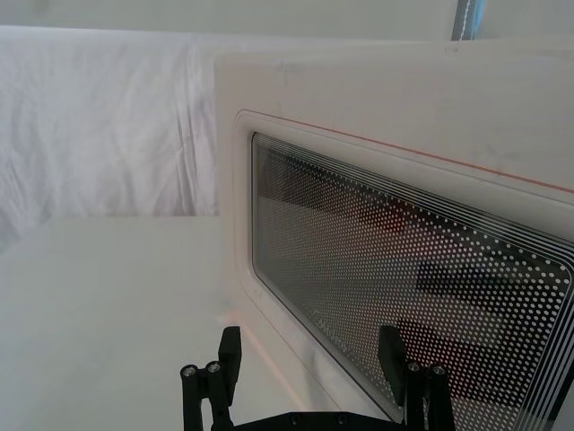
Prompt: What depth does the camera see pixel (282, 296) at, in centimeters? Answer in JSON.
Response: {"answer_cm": 29.2}

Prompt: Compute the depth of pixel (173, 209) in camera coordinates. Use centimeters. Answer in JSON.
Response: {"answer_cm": 69.4}

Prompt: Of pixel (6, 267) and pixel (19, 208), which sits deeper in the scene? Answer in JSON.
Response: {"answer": "pixel (19, 208)"}

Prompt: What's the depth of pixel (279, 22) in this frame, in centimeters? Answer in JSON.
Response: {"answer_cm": 83.9}

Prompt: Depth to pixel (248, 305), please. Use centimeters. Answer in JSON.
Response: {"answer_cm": 34.4}

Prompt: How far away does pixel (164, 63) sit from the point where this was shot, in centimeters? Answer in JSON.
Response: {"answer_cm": 60.5}

